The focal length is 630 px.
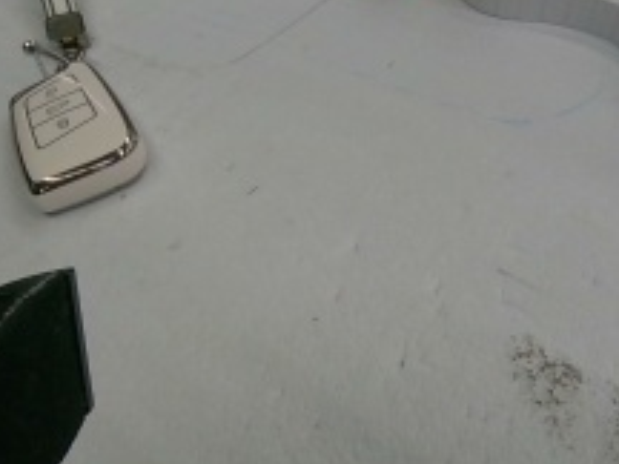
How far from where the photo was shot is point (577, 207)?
19.7cm

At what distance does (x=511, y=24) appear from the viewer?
10.80 inches

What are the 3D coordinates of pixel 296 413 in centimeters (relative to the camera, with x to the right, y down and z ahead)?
(-0.3, 4.6, 15.4)

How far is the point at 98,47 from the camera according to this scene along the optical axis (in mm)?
281

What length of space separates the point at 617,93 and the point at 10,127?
0.763 feet

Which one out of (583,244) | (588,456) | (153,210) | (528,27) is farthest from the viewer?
(528,27)

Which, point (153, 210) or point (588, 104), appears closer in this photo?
point (153, 210)

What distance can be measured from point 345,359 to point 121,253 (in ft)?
0.261

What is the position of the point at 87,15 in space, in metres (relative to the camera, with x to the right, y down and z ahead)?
(-0.105, -0.102, 0.302)

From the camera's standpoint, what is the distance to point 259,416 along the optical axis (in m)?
0.154

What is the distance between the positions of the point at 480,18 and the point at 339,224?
0.138 m

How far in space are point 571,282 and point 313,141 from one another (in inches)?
3.95

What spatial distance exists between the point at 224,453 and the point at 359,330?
4.9cm

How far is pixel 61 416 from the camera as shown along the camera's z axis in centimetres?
8.3

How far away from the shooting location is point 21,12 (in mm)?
307

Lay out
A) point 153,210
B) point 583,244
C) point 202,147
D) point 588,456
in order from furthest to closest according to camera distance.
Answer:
point 202,147 → point 153,210 → point 583,244 → point 588,456

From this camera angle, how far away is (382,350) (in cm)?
16.5

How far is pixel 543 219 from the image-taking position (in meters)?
0.195

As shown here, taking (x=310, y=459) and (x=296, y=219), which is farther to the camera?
(x=296, y=219)

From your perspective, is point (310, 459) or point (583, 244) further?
point (583, 244)

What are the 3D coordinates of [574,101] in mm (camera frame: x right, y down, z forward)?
(99, -49, 234)

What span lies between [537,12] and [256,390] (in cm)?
20.7

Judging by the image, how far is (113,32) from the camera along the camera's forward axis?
28.9 centimetres
